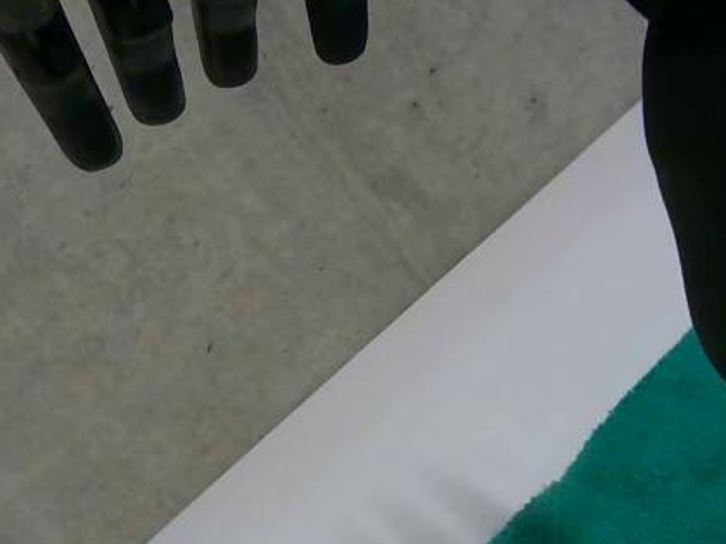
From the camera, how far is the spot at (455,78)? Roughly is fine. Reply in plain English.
The scene depth at the spot at (455,78) is 28 inches.
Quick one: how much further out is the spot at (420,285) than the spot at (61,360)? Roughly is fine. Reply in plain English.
Along the depth axis, the spot at (420,285) lies beyond the spot at (61,360) by 4 inches.
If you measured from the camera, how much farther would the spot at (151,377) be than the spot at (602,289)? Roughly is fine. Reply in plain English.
Relative to the camera, the spot at (151,377) is deeper than the spot at (602,289) by 7 inches.
